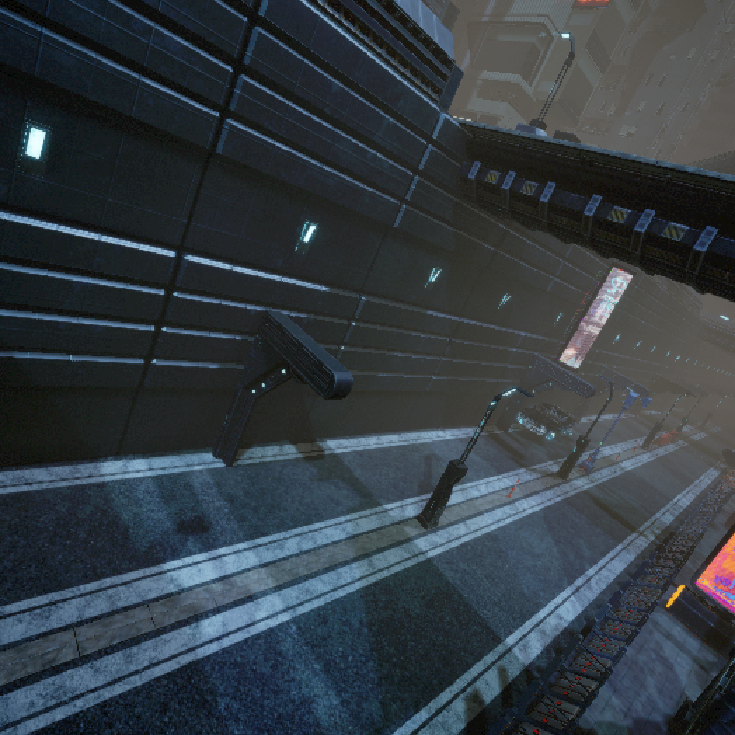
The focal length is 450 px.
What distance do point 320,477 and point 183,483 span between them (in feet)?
14.7

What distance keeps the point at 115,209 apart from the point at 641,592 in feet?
60.5

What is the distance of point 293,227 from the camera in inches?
469

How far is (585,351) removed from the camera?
3042 centimetres

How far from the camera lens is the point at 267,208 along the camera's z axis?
36.6 ft

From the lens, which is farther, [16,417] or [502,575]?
[502,575]

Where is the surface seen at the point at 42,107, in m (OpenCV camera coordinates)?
(-5.68, -4.58, 7.61)

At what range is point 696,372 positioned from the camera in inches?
2583

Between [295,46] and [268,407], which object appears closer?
[295,46]

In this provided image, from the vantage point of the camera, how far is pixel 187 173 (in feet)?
31.4

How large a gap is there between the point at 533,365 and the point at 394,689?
19.3 m

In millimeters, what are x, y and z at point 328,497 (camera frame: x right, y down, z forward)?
(-1216, 4049, 14543)

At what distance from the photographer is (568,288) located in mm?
23833

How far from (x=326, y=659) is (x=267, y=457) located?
21.6 feet

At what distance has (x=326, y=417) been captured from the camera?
55.8 ft

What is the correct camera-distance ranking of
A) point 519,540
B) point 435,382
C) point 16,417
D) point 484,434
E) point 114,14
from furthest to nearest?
point 484,434
point 435,382
point 519,540
point 16,417
point 114,14

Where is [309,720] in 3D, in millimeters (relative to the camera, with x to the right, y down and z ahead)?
(-1053, 6364, 8604)

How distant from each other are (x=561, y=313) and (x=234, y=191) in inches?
810

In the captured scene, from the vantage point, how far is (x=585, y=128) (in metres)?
56.2

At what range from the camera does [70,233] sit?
8702mm

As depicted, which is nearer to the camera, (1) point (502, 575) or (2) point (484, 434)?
(1) point (502, 575)

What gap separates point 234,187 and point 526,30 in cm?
4470

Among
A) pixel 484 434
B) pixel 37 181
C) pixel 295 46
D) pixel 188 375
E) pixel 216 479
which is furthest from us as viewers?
pixel 484 434
